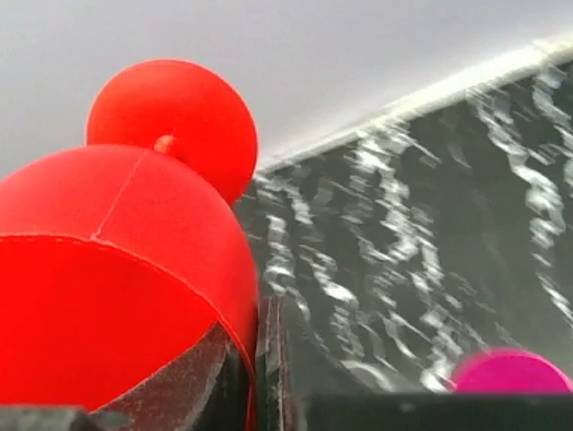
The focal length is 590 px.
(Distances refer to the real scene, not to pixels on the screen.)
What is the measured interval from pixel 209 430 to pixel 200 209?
6.3cm

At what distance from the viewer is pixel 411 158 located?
635mm

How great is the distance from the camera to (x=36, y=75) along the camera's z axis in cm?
57.3

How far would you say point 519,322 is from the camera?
1.722ft

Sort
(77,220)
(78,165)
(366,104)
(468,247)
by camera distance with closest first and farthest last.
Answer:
(77,220) → (78,165) → (468,247) → (366,104)

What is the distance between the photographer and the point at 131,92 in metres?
0.248

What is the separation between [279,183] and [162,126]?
454 mm

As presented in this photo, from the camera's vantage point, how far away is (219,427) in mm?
93

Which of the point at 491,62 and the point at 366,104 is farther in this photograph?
the point at 366,104

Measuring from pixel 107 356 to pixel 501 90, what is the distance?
557 millimetres

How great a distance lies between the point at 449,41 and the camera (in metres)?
0.595

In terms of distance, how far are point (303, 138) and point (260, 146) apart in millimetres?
53

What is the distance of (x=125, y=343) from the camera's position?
0.532ft

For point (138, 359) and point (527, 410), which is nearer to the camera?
point (527, 410)

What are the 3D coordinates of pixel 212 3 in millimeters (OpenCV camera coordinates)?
(-65, -184, 521)

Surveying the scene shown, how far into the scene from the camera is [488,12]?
568mm

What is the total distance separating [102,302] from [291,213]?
520 millimetres

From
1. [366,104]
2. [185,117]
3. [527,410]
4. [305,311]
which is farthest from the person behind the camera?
[366,104]

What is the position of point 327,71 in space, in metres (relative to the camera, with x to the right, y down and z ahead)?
(0.042, -0.147, 0.613)

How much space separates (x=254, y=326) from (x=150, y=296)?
48 mm

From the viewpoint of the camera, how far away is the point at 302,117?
2.206ft

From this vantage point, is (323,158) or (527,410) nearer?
(527,410)

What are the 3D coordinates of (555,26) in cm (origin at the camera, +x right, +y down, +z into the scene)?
(27.0, -19.0, 59.5)
